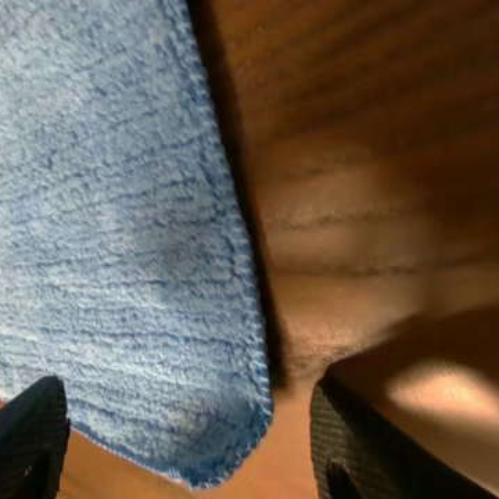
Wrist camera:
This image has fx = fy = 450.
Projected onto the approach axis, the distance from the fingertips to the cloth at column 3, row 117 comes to 0.05 m.
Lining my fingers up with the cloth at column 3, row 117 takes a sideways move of 0.05 m to the left.
